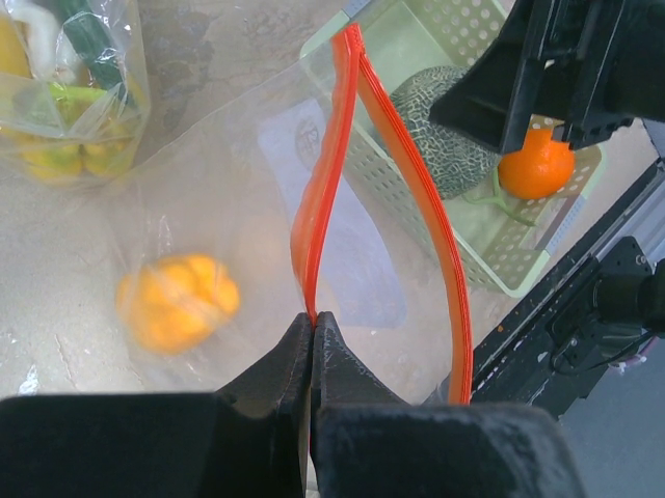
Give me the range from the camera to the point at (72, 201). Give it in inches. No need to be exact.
13 inches from the camera.
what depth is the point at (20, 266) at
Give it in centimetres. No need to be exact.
I'd say 31 centimetres.
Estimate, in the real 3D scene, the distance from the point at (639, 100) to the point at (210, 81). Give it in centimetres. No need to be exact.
I get 33 centimetres.
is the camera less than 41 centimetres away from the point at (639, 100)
Yes.
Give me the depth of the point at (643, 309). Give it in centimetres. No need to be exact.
Approximately 45 centimetres.
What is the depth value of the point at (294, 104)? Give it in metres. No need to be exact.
0.39 metres or so.
